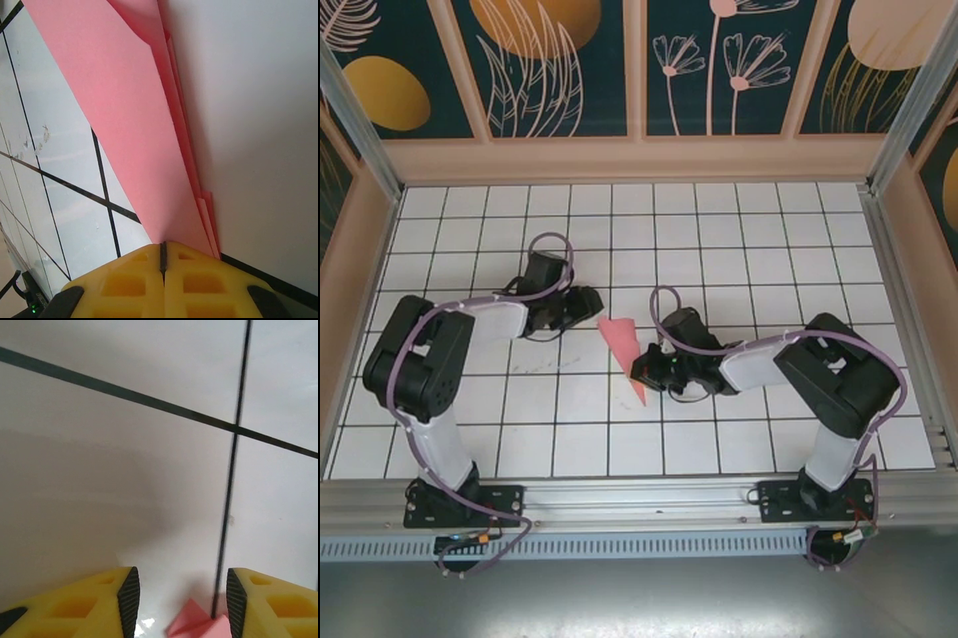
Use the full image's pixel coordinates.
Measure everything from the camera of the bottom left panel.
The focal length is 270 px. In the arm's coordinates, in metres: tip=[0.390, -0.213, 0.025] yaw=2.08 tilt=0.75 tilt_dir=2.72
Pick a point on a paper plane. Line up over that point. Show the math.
Paper plane: pixel (196, 625)
Where the gripper would land: (158, 565)
Error right in the picture ≈ 0.021 m
Error up in the picture ≈ -0.032 m
Picture right, in the arm's axes = (cos(yaw), sin(yaw)) = (cos(2.08), sin(2.08)) = (-0.487, 0.873)
Picture up, in the arm's axes = (-sin(yaw), cos(yaw)) = (-0.873, -0.487)
Move = error right × picture right + error up × picture up = 0.021 × (-0.487, 0.873) + (-0.032) × (-0.873, -0.487) = (0.018, 0.034) m
Target = tip + move = (0.390, -0.213) + (0.018, 0.034) = (0.408, -0.179) m
Distance to move = √(0.018² + 0.034²) = 0.038 m
Lined up already (within 0.02 m)? 0.038 ≥ 0.02, so no
